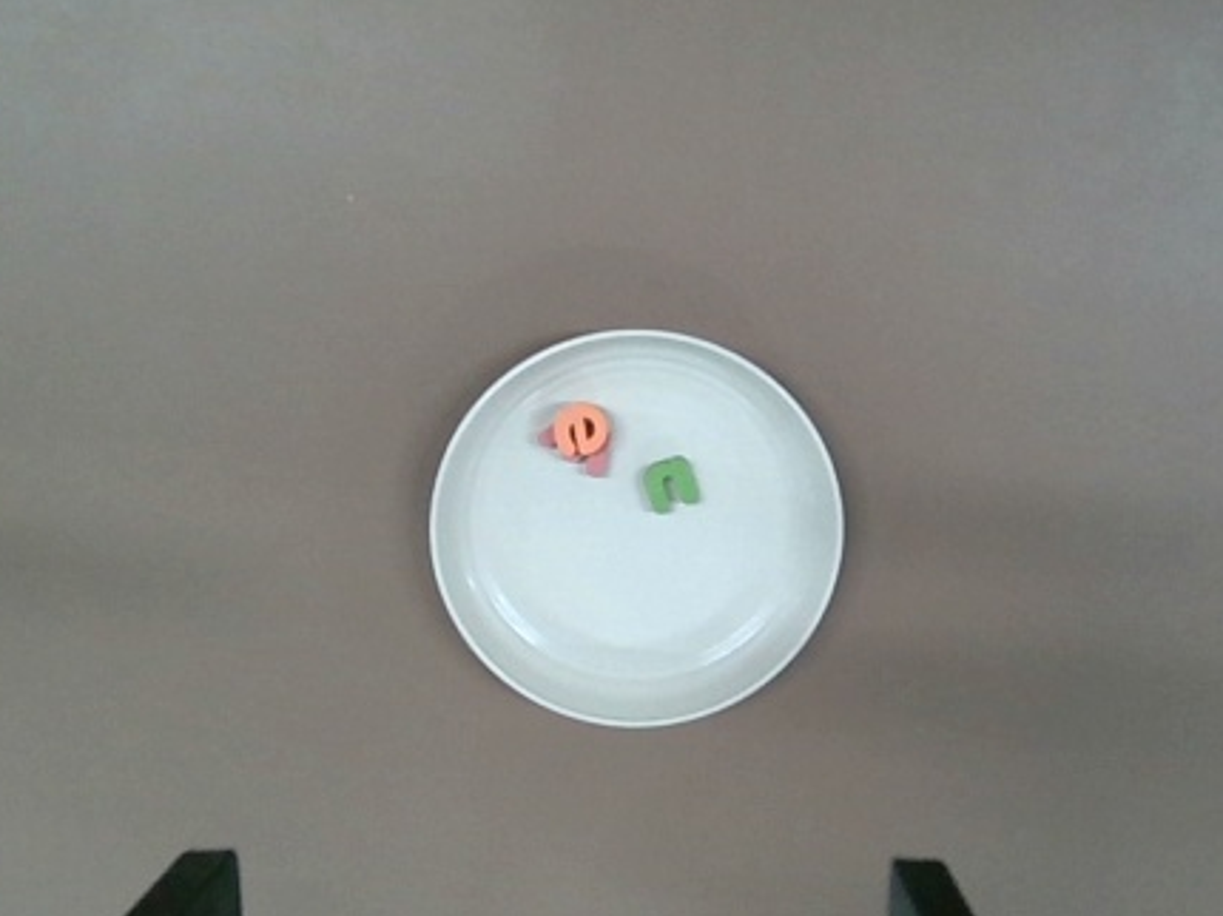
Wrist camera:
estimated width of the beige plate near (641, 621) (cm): 19.9
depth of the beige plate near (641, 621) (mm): 561
